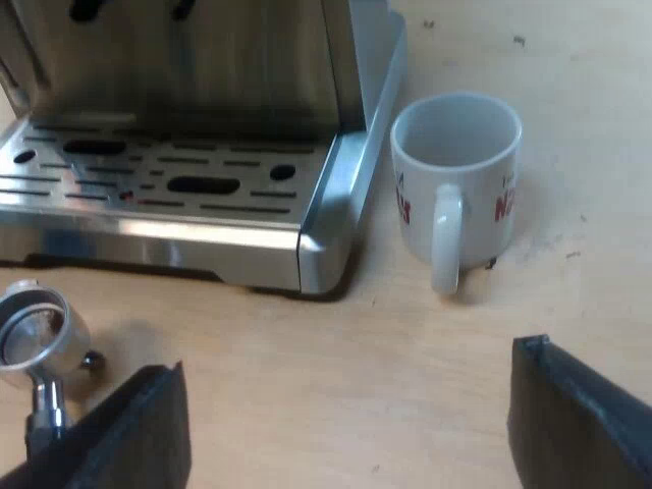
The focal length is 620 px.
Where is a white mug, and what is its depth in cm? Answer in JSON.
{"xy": [456, 173], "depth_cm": 36.9}
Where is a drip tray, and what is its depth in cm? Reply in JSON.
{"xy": [163, 183], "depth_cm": 45.8}
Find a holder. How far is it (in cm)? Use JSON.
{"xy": [35, 336], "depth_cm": 39.2}
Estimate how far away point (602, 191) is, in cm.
46.9
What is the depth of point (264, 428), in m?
0.38
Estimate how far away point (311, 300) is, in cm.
43.8
